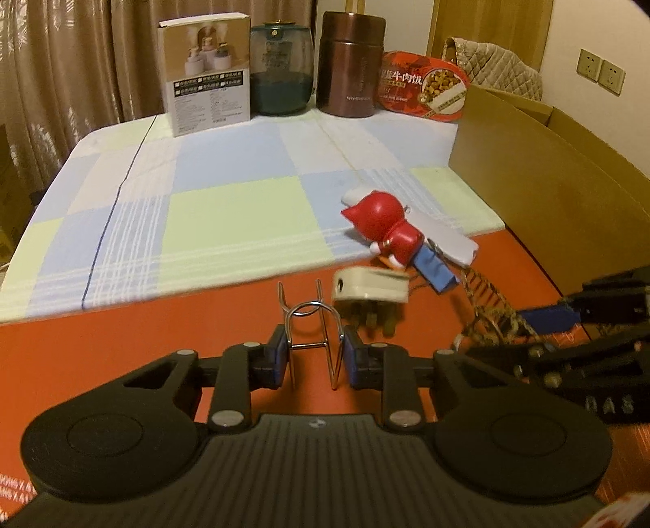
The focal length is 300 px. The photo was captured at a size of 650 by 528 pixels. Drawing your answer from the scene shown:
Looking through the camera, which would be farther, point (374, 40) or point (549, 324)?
point (374, 40)

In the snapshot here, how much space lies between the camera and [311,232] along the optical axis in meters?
0.276

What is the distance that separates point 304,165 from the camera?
0.359 metres

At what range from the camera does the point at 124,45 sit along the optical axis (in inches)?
30.64

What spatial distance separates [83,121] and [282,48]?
120.0 cm

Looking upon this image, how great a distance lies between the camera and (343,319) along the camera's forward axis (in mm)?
212

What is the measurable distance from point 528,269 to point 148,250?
0.374 meters

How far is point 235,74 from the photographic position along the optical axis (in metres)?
0.389

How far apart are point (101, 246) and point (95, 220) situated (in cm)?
5.0

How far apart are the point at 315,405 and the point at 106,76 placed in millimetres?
1417

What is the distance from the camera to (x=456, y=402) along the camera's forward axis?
0.216ft

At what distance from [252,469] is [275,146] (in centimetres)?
40.0

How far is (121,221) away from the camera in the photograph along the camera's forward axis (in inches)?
10.63

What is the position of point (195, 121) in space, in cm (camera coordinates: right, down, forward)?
(-18.9, -21.3, 40.8)

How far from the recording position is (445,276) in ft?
0.759

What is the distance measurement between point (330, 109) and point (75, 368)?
1.687ft

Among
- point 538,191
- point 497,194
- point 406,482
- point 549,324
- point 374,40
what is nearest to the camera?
point 406,482

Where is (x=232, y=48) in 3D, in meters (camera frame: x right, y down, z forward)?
(-0.126, -0.309, 0.355)

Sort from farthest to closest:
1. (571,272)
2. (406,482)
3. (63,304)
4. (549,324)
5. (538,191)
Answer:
1. (538,191)
2. (571,272)
3. (63,304)
4. (549,324)
5. (406,482)

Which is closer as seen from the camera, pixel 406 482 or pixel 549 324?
pixel 406 482

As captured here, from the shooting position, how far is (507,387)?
6.4cm

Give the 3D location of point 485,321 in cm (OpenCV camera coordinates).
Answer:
(9.6, 3.6, 15.4)

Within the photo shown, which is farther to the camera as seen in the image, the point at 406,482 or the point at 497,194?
the point at 497,194
